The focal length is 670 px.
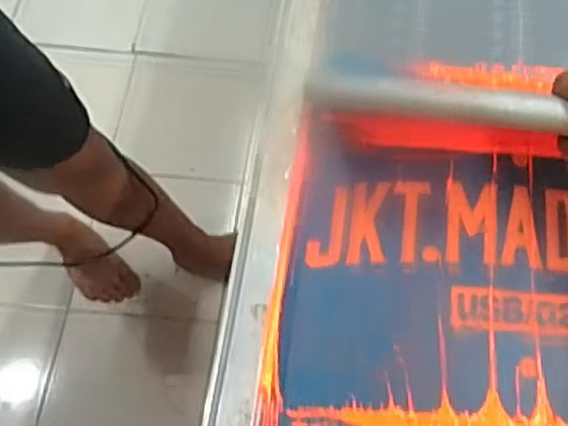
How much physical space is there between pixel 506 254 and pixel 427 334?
93 mm

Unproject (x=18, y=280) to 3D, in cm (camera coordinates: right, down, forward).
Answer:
(-50.3, 12.4, 143.0)

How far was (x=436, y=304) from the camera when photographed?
528mm

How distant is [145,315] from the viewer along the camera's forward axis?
139.9 centimetres

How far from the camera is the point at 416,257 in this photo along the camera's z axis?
54.4cm

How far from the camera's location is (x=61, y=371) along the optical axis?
138.9 centimetres

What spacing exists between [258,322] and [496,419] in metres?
0.191

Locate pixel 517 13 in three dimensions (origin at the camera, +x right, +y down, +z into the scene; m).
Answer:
(0.231, -0.197, 0.621)

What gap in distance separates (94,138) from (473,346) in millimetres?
704

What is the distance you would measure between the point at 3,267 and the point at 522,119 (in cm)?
119.0

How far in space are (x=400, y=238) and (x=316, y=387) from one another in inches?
5.25

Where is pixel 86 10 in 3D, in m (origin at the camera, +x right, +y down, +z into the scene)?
(-0.501, -0.530, 1.803)

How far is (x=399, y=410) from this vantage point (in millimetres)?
505

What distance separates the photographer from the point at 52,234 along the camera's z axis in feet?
4.226

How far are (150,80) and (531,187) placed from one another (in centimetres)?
116.4

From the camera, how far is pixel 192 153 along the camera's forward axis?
1449 mm

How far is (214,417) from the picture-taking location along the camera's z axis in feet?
1.628

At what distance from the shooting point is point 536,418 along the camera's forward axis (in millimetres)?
490
